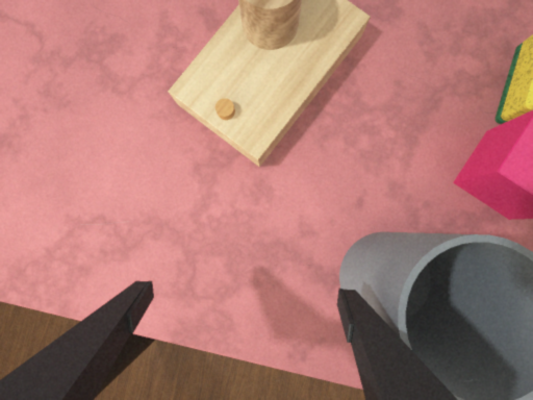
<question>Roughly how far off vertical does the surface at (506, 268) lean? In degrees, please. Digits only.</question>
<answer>0</answer>
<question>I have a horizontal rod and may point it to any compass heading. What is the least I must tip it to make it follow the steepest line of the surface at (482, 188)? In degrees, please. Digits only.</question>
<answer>90</answer>
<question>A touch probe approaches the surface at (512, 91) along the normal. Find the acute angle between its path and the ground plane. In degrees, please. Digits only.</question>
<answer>2</answer>
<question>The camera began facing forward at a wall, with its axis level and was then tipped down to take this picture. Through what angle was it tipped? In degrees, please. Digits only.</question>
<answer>85</answer>
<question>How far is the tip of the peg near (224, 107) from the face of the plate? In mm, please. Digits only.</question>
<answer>8</answer>
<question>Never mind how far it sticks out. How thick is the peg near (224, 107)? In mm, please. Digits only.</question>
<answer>13</answer>
